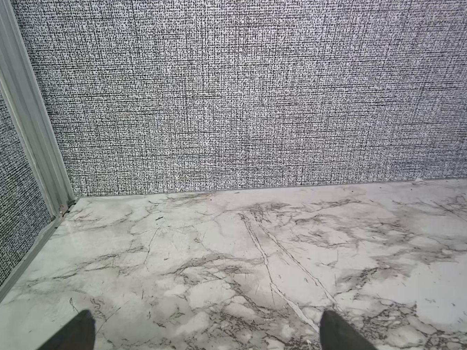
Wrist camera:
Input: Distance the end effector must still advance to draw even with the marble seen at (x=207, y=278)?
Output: roughly 17 centimetres
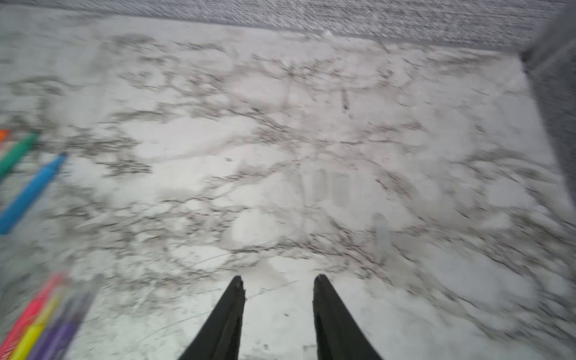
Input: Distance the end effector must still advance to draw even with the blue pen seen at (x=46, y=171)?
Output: roughly 19 centimetres
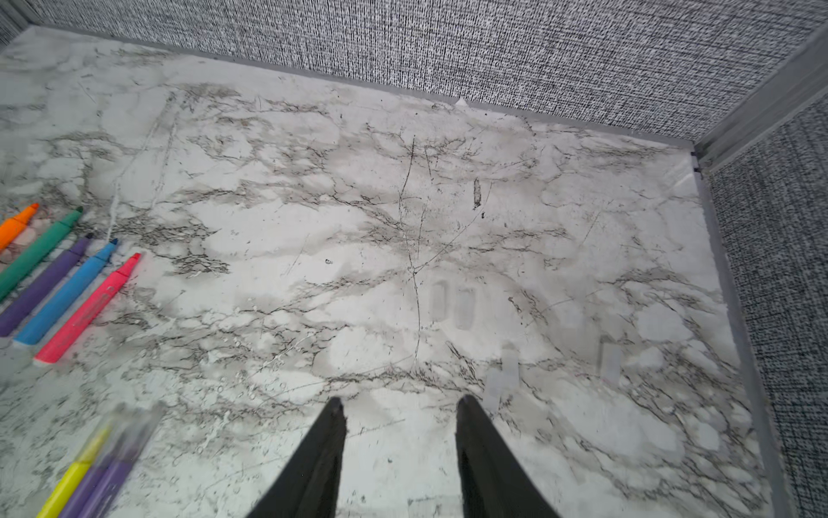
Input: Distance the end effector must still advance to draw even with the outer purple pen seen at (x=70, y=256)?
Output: roughly 22 centimetres
